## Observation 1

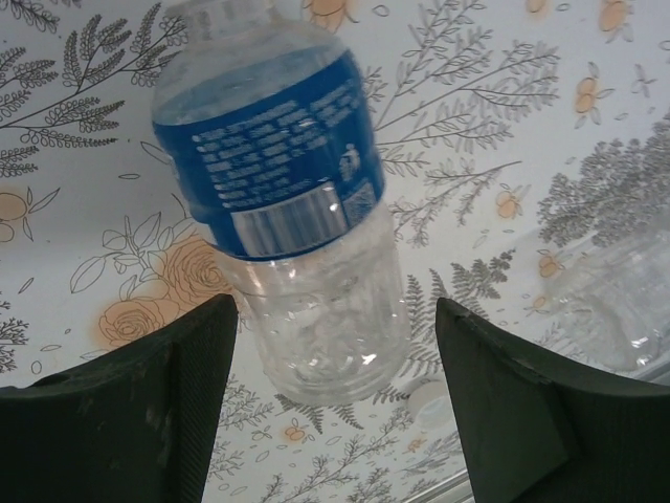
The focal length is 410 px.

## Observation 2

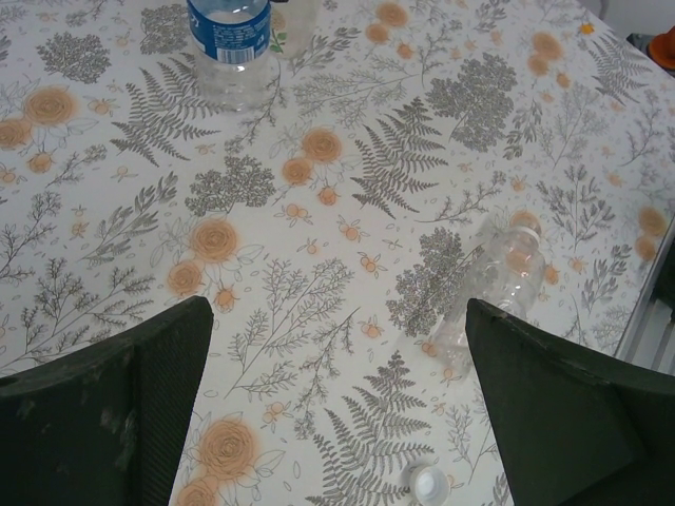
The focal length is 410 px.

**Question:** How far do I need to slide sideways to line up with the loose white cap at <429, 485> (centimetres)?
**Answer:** right 7.9

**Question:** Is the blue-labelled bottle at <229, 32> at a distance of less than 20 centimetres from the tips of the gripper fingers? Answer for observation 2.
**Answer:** no

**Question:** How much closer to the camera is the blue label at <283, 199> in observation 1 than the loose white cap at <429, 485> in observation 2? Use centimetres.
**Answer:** 23.2

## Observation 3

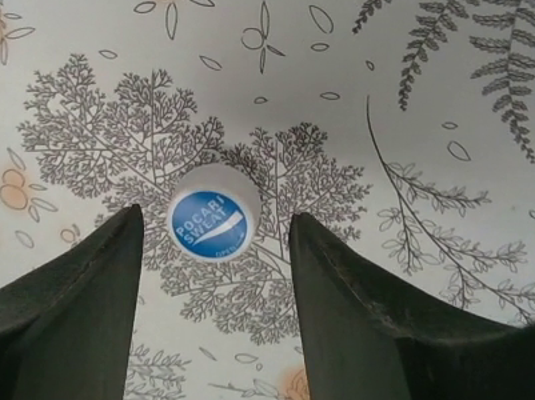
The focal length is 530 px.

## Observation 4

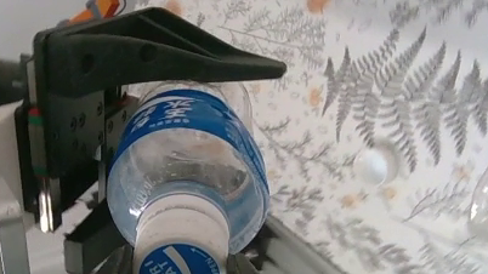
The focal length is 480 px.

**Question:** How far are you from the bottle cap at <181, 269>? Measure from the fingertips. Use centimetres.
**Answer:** 0.9

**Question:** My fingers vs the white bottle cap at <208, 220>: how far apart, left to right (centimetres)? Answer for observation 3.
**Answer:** left 0.2

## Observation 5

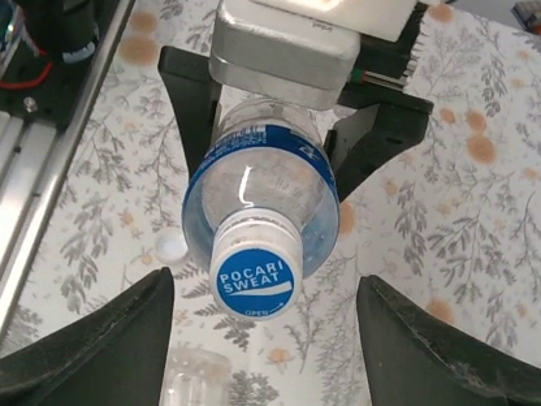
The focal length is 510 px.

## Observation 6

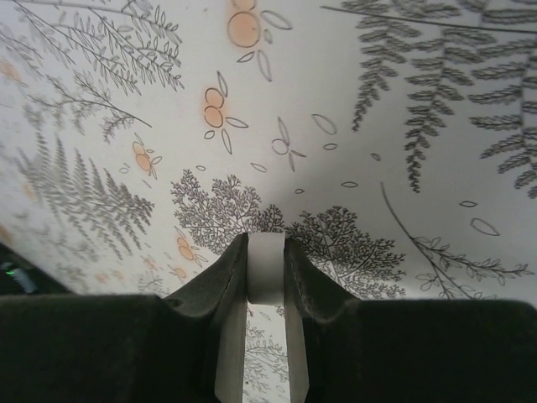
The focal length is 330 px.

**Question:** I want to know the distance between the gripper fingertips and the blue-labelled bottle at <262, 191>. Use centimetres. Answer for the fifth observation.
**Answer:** 4.4

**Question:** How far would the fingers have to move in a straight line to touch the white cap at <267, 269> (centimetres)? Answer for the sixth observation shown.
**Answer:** 2.1

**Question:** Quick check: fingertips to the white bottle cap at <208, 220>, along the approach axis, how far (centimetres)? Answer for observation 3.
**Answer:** 0.8

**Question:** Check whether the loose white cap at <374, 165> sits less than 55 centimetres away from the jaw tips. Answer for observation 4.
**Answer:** yes

